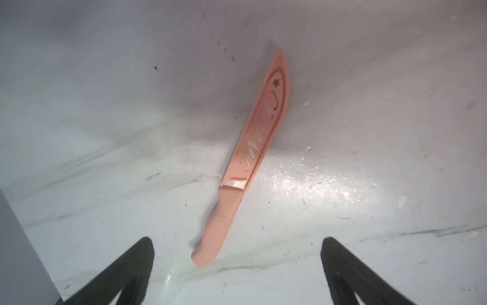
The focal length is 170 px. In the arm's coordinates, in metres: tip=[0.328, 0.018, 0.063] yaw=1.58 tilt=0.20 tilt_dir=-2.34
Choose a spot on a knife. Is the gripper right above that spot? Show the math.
Knife: pixel (248, 163)
Spot straight below the gripper: (247, 202)
Error right in the image ~ 0.001 m
Error up in the image ~ 0.034 m
Image right, in the arm's axes = (cos(yaw), sin(yaw)) = (cos(1.58), sin(1.58)) = (-0.009, 1.000)
Image up, in the arm's axes = (-sin(yaw), cos(yaw)) = (-1.000, -0.009)
Move = error right * image right + error up * image up = 0.001 * (-0.009, 1.000) + 0.034 * (-1.000, -0.009) = (-0.034, 0.001) m
New position = tip + move = (0.328, 0.018) + (-0.034, 0.001) = (0.294, 0.019) m
Length of the move = sqrt((-0.034)**2 + 0.001**2) = 0.034 m
Lined up (within 0.02 m)? 0.034 >= 0.02, so no
